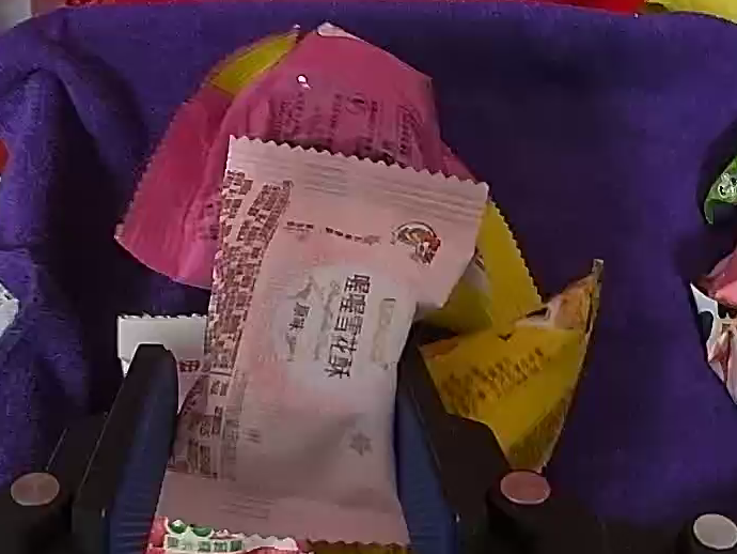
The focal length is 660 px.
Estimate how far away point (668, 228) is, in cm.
21.8
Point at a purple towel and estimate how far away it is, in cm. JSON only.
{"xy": [598, 127], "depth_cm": 23.7}
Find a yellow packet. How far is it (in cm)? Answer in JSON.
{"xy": [510, 379], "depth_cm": 12.3}
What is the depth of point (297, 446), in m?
0.110
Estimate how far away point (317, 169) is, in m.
0.129
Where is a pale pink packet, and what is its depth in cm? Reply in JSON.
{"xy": [338, 248], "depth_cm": 12.2}
